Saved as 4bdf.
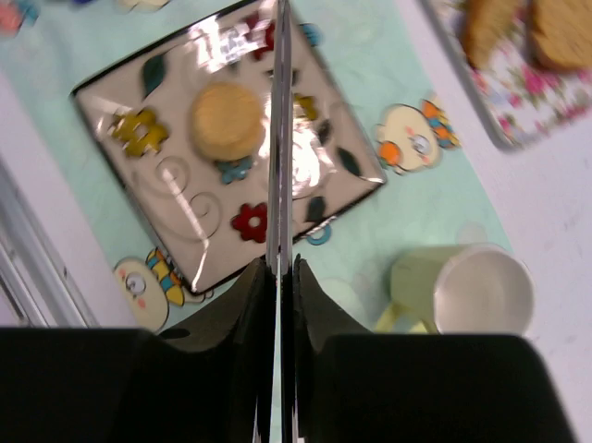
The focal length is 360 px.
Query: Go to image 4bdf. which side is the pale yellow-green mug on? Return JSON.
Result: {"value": "right"}
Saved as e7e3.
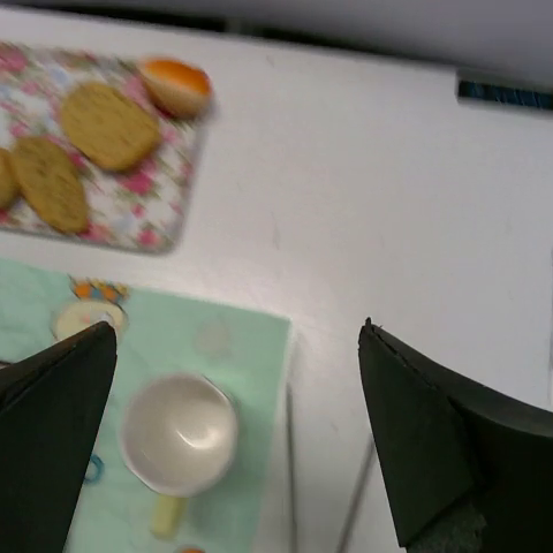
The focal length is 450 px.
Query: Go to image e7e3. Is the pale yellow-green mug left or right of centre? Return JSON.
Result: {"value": "left"}
